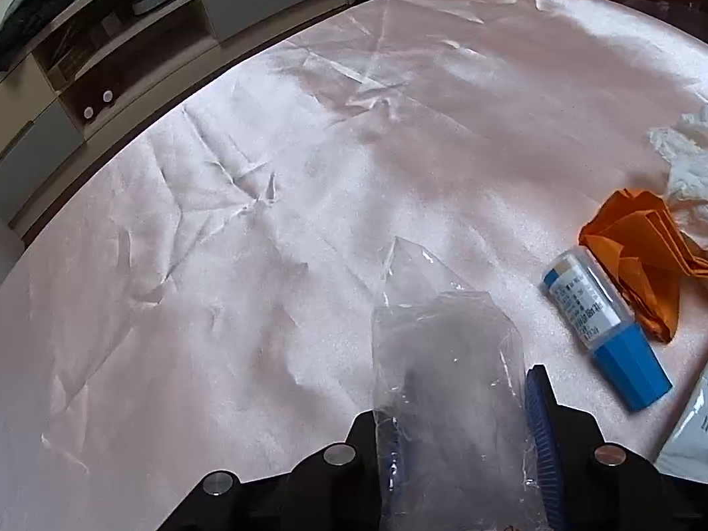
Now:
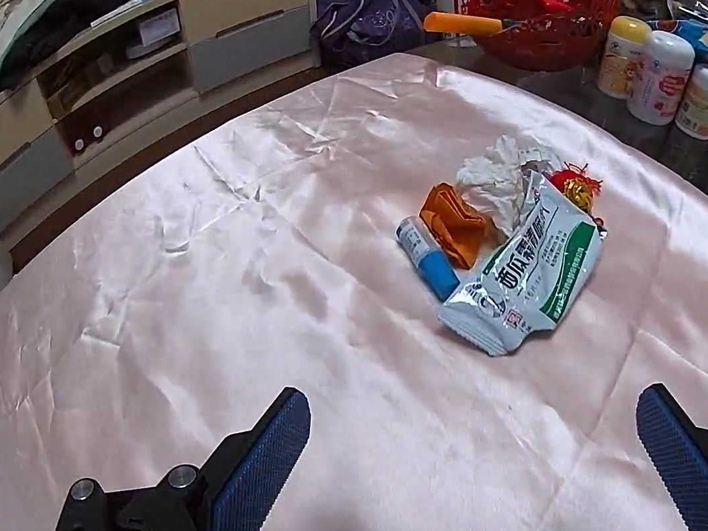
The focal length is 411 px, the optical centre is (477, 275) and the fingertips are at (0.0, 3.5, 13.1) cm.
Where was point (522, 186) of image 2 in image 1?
out of view
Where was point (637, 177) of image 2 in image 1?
out of view
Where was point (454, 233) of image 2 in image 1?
[659, 288]
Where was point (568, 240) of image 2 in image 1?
out of view
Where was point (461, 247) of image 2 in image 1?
[664, 309]
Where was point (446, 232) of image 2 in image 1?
[647, 286]
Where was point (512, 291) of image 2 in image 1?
out of view
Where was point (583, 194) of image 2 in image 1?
out of view
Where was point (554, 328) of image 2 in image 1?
out of view
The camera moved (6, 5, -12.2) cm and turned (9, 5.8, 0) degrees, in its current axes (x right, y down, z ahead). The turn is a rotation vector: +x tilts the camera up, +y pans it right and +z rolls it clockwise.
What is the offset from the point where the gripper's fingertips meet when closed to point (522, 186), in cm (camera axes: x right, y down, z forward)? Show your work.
In image 1: out of view, so can't triangulate
Depth ≈ 26.0 cm
Right of the camera ≈ 2.9 cm
Down from the camera ≈ -5.8 cm
From the fingertips = (right, down, depth) − fingertips = (2.9, -5.8, 26.0) − (0.0, 3.5, 13.1) = (2.9, -9.3, 12.9) cm
Is that point where the fingertips would close? no
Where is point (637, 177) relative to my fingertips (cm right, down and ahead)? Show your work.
In image 1: out of view, so can't triangulate
Depth ≈ 31.4 cm
Right of the camera ≈ 13.2 cm
Down from the camera ≈ -8.1 cm
From the fingertips = (right, down, depth) − fingertips = (13.2, -8.1, 31.4) − (0.0, 3.5, 13.1) = (13.2, -11.6, 18.3) cm
Is that point where the fingertips would close? no
